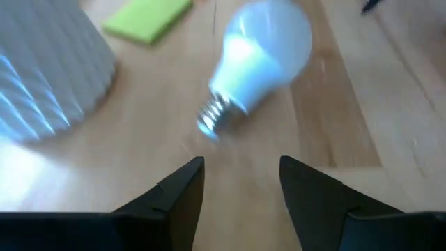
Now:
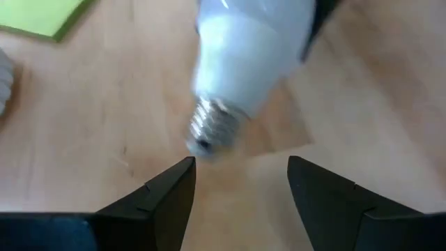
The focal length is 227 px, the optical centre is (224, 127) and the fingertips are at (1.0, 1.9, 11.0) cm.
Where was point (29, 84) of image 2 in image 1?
[125, 77]
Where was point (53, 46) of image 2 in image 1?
[147, 48]
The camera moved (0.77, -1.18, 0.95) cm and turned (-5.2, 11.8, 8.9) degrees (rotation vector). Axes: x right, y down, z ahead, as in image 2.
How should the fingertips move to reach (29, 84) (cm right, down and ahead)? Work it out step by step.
Same point in image 1: (125, 77)
Lens distortion: small
Corrected for the turn = (125, 77) rotated by (5.2, -11.8, -8.9) degrees = (50, 69)
Parallax in x = 50 − 29 = 21 px
Pixels from centre = 50 − 224 = -174 px
Depth = (focal length × move right − pixels from centre × move ahead) / parallax = (227 × 0.77 − (-174) × 0.95) / 21 = (174.79 − (-165.3)) / 21 = 340.09 / 21 = 16.2 cm
Right of the camera ≈ -14.1 cm
Down from the camera ≈ -3.2 cm
Offset = (right, down, depth) − fingertips = (-14.1, -3.2, 16.2) − (1.0, 1.9, 11.0) = (-15.1, -5.1, 5.2) cm
If I closed now, would that point be between the fingertips? no
